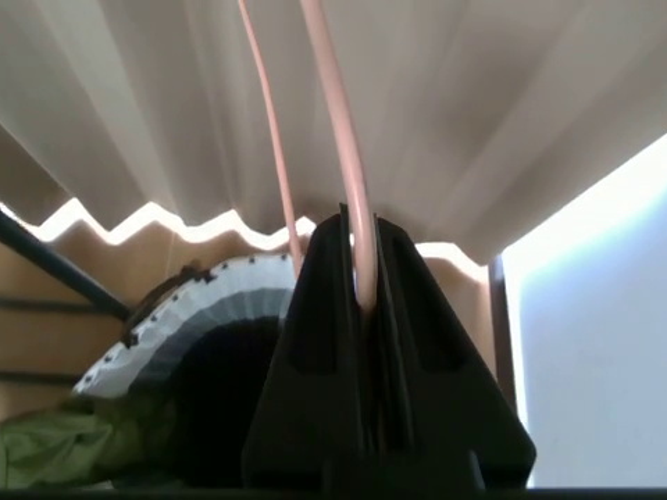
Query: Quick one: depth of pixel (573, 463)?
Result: 79.5 centimeters
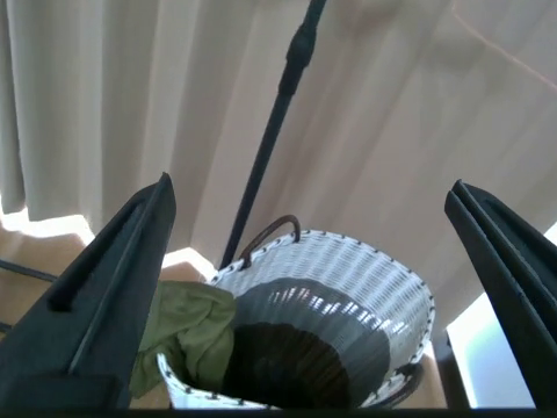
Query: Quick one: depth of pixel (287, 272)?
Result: 83.5 centimeters
